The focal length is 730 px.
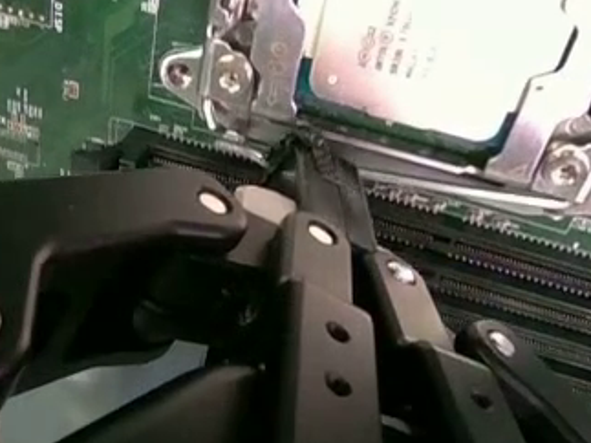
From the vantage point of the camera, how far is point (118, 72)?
0.530 ft

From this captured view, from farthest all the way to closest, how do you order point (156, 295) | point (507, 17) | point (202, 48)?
1. point (202, 48)
2. point (507, 17)
3. point (156, 295)

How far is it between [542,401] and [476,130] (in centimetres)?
5.6

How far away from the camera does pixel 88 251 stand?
0.09 metres

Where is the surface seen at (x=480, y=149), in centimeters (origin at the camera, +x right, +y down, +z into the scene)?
(3.7, -1.5, 14.9)

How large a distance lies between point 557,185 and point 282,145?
5.7 centimetres

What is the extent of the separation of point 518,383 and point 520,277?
0.06 metres

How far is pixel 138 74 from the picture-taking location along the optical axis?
0.528 ft

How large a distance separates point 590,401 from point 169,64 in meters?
0.13

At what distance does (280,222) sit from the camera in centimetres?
12.4

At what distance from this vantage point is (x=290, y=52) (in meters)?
0.14

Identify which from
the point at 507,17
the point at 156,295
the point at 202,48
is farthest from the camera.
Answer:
the point at 202,48

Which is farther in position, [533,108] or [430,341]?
[533,108]

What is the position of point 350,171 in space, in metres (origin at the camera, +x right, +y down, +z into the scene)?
(0.011, -0.010, 0.152)

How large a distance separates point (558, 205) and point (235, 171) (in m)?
0.07

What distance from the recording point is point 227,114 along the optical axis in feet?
0.52

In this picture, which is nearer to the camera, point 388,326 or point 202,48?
point 388,326

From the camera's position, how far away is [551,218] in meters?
0.16

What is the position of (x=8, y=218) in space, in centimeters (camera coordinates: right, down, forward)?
(-3.6, 0.0, 8.8)

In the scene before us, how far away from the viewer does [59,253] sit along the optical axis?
8.8cm

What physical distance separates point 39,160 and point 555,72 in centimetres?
12.1

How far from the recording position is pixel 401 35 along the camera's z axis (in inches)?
5.38

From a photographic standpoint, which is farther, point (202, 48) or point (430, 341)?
point (202, 48)
